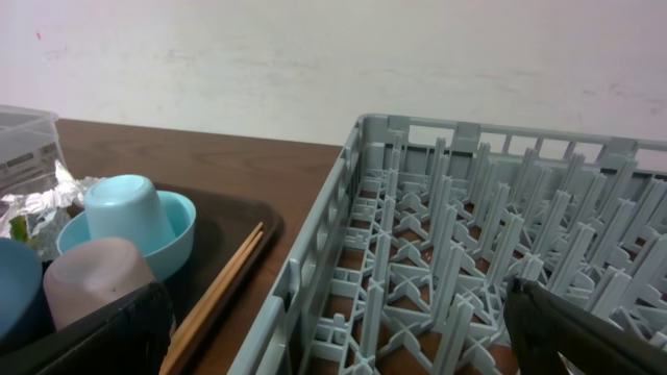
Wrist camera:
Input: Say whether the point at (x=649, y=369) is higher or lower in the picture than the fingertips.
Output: Lower.
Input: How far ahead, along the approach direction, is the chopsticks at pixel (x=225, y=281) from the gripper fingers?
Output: 6.7 inches.
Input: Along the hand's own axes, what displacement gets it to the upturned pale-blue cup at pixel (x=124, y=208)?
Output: Left 6.9 inches, down 2.6 inches, forward 7.0 inches.
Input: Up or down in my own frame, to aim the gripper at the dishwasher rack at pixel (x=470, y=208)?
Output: Down.
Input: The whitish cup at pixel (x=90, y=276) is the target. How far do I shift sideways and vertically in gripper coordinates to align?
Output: Left 6.0 inches, down 2.7 inches.
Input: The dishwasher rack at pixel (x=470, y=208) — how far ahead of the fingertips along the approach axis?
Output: 12.7 inches.
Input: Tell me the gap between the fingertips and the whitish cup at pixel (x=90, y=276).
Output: 7.6 inches.
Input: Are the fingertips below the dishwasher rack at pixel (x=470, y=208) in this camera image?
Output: Yes.
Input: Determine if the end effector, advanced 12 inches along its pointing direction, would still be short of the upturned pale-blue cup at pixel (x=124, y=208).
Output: No.
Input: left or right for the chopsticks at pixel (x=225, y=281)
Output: Left.
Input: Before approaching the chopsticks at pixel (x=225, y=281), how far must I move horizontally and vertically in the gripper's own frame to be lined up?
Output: Left 3.8 inches, down 5.3 inches.
